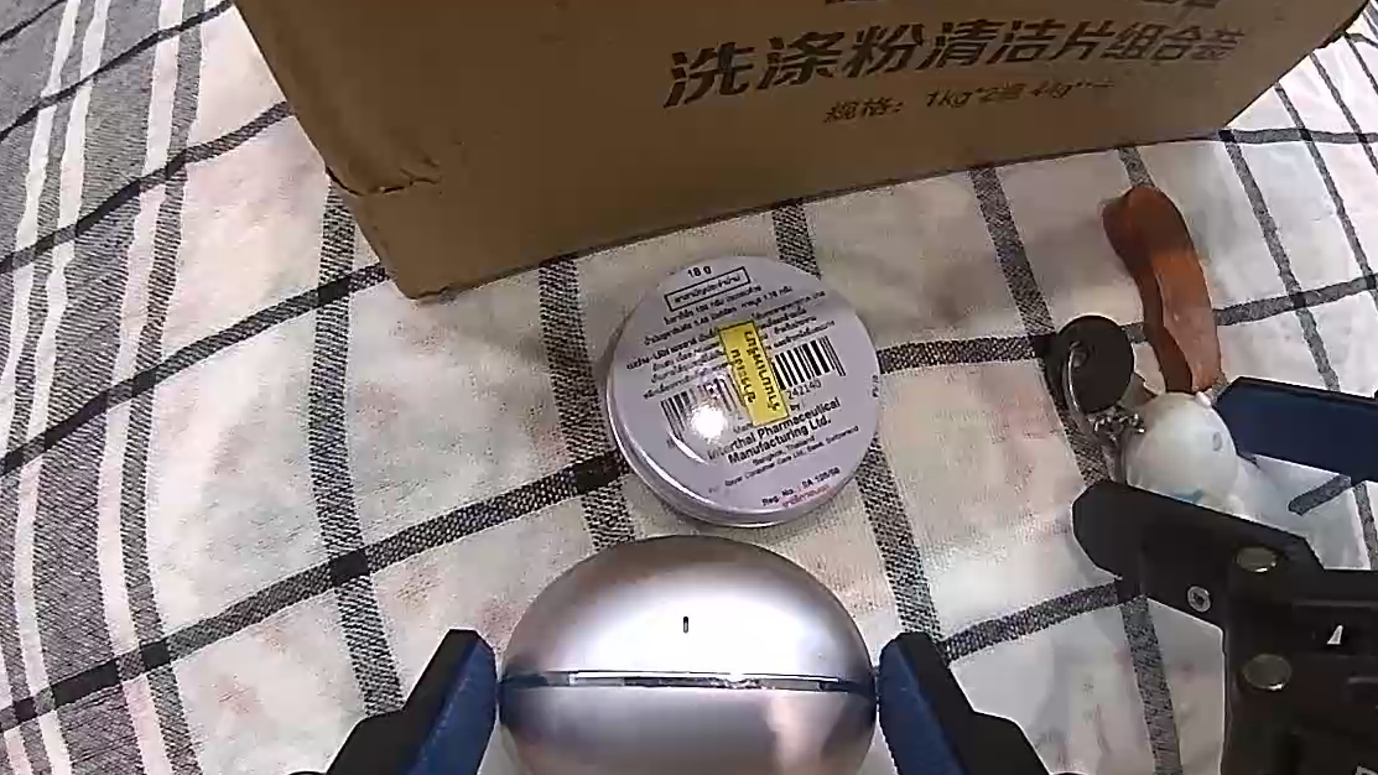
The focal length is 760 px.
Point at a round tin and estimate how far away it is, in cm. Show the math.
Position in the image: (744, 388)
Endpoints: (643, 298), (845, 483)
Apparent span = √((845 - 643)² + (483 - 298)²) = 274 px
Physical span ≈ 4.8 cm
Distance from the camera = focal length · physical span / apparent span = 760 · 4.8 / 274 = 13.3 cm
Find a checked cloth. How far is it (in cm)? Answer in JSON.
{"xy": [203, 480], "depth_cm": 13.8}
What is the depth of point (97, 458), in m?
0.14
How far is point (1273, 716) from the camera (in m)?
0.07
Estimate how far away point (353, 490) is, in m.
0.14
